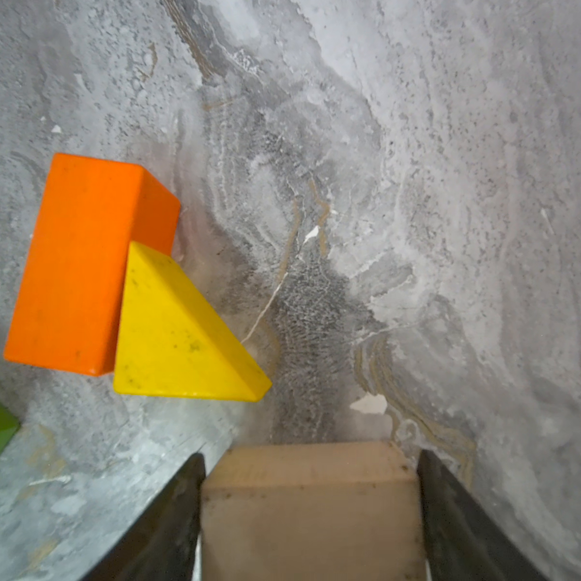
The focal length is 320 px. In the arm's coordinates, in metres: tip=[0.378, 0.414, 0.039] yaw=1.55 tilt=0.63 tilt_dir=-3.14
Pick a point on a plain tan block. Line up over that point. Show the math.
Plain tan block: at (309, 507)
Where the gripper would land: (316, 471)
Offset right in the picture ≈ -0.001 m
Offset up in the picture ≈ -0.001 m
Picture right, in the arm's axes = (cos(yaw), sin(yaw)) = (cos(1.55), sin(1.55)) = (0.021, 1.000)
Picture up, in the arm's axes = (-sin(yaw), cos(yaw)) = (-1.000, 0.021)
Move = offset right × picture right + offset up × picture up = -0.001 × (0.021, 1.000) + (-0.001) × (-1.000, 0.021) = (0.001, -0.001) m
Goal = tip + move = (0.378, 0.414) + (0.001, -0.001) = (0.379, 0.413) m
Length of the move = √(0.001² + (-0.001)²) = 0.001 m
Lined up before moving (within 0.02 m)? 0.001 < 0.02, so yes
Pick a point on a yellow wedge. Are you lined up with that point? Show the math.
Yellow wedge: at (174, 332)
Where the gripper would land: (316, 471)
Offset right in the picture ≈ -0.041 m
Offset up in the picture ≈ 0.037 m
Picture right, in the arm's axes = (cos(yaw), sin(yaw)) = (cos(1.55), sin(1.55)) = (0.021, 1.000)
Picture up, in the arm's axes = (-sin(yaw), cos(yaw)) = (-1.000, 0.021)
Move = offset right × picture right + offset up × picture up = -0.041 × (0.021, 1.000) + 0.037 × (-1.000, 0.021) = (-0.038, -0.040) m
Goal = tip + move = (0.378, 0.414) + (-0.038, -0.040) = (0.340, 0.374) m
Length of the move = √((-0.038)² + (-0.040)²) = 0.055 m
Lined up (within 0.02 m)? 0.055 ≥ 0.02, so no
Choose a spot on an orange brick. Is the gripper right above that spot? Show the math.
Orange brick: at (79, 267)
Where the gripper would land: (316, 471)
Offset right in the picture ≈ -0.069 m
Offset up in the picture ≈ 0.055 m
Picture right, in the arm's axes = (cos(yaw), sin(yaw)) = (cos(1.55), sin(1.55)) = (0.021, 1.000)
Picture up, in the arm's axes = (-sin(yaw), cos(yaw)) = (-1.000, 0.021)
Move = offset right × picture right + offset up × picture up = -0.069 × (0.021, 1.000) + 0.055 × (-1.000, 0.021) = (-0.056, -0.068) m
Goal = tip + move = (0.378, 0.414) + (-0.056, -0.068) = (0.322, 0.346) m
Length of the move = √((-0.056)² + (-0.068)²) = 0.088 m
Lined up (within 0.02 m)? 0.088 ≥ 0.02, so no
